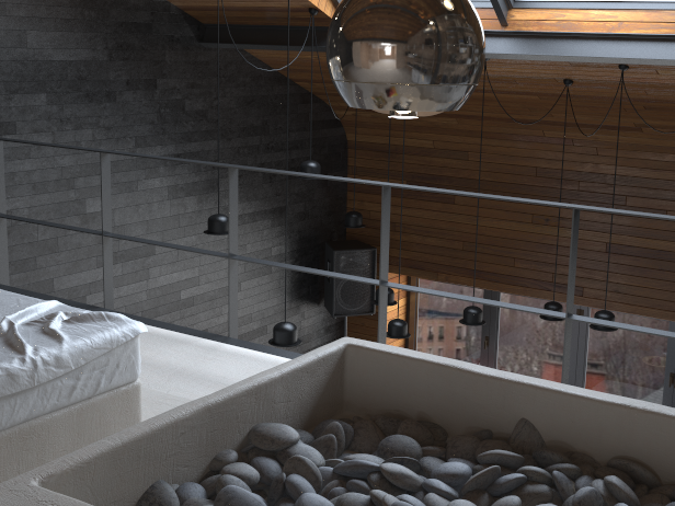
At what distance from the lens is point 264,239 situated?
9.12 m

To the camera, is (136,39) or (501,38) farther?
(136,39)

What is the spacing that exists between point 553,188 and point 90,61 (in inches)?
167

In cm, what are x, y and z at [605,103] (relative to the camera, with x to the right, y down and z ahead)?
(213, -119, 759)

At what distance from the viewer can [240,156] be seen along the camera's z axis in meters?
8.67

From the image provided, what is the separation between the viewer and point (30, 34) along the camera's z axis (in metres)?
6.67

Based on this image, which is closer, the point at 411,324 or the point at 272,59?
the point at 272,59

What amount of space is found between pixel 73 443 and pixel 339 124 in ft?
23.4

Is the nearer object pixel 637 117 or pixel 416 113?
pixel 416 113

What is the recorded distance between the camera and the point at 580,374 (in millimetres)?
9505

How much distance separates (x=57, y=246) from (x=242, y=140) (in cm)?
216

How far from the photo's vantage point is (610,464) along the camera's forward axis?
8.83 ft

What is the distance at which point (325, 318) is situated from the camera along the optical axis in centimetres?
1016

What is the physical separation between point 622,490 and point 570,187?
21.6ft

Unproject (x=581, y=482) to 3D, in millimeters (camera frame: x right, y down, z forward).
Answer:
(646, 608, 2555)

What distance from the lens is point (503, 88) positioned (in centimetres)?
782

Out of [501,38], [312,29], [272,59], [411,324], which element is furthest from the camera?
[411,324]

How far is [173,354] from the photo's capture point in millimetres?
4888

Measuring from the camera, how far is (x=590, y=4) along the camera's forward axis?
20.6 feet

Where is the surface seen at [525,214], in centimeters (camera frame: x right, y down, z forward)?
(177, -37, 906)

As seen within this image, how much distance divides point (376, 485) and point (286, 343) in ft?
11.6

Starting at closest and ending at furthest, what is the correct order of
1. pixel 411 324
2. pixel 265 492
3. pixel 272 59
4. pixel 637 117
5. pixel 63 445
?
pixel 265 492 → pixel 63 445 → pixel 637 117 → pixel 272 59 → pixel 411 324

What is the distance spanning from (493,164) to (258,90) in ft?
7.62
